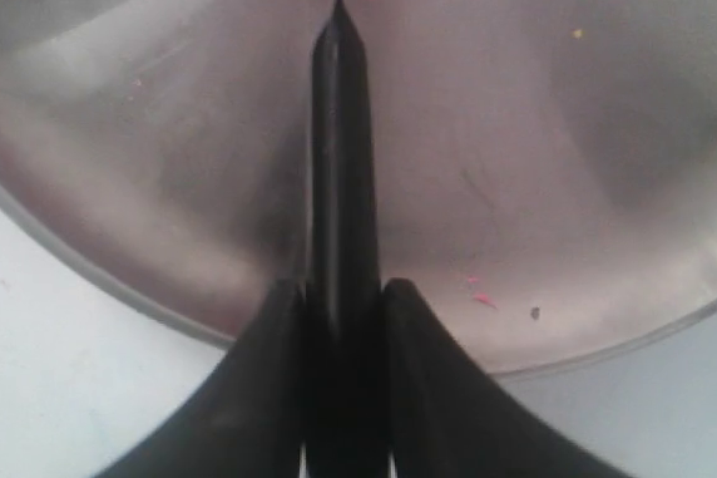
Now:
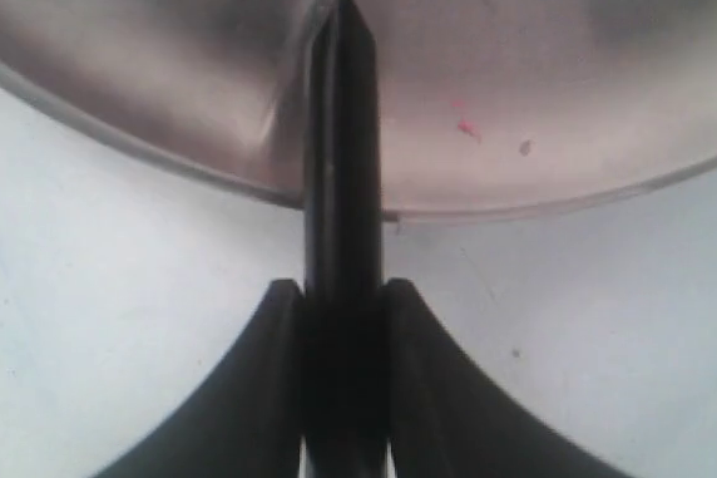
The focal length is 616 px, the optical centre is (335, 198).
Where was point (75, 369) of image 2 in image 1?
out of view
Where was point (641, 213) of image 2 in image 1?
[655, 380]
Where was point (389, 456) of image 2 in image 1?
on the gripper
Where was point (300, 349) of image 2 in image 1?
on the gripper
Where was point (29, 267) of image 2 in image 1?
hidden
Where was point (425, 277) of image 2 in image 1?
hidden
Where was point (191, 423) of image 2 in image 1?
on the gripper
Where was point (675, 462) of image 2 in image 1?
out of view
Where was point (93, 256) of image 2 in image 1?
hidden
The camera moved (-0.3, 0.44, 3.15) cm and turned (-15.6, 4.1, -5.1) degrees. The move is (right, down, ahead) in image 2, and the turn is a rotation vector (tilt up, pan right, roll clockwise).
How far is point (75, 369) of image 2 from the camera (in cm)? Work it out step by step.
Match in image 1: out of view, so can't triangulate
Depth by eye ≈ 15.7 cm
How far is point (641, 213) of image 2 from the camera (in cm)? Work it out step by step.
Match in image 1: (655, 380)
Lens distortion: small
With the camera's turn undone = (655, 380) rotated by (15.6, -4.1, 5.1) degrees = (579, 228)
Parallax in x = 579 - 641 = -62 px
Pixels from centre = 579 - 335 = 244 px
Depth = (focal length * move right - pixels from centre * move ahead) / parallax = (616 * (-0.3) - 244 * 3.15) / (-62) = (-184.8 - 768.6) / (-62) = -953.4 / (-62) = 15.4 cm
